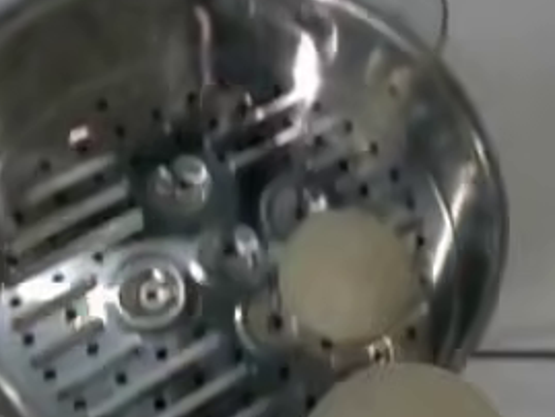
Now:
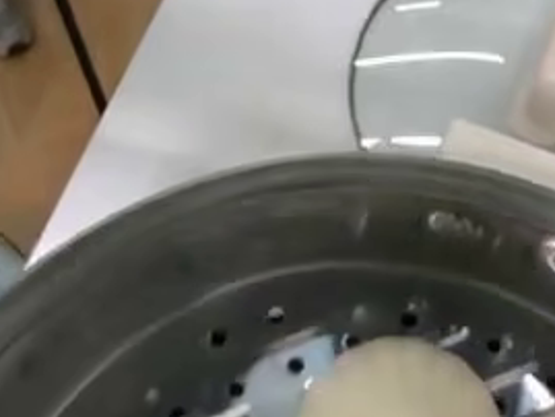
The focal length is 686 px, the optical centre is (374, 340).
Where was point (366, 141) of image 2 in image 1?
hidden
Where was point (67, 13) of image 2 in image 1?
out of view
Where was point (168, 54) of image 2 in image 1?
out of view
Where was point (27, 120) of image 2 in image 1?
out of view
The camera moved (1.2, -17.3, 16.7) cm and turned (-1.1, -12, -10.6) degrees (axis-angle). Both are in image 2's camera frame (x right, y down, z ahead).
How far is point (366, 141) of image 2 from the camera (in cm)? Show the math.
In image 1: hidden, so can't triangulate
Estimated depth: about 46.7 cm
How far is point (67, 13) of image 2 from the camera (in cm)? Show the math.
In image 1: out of view, so can't triangulate
Estimated depth: about 107.0 cm
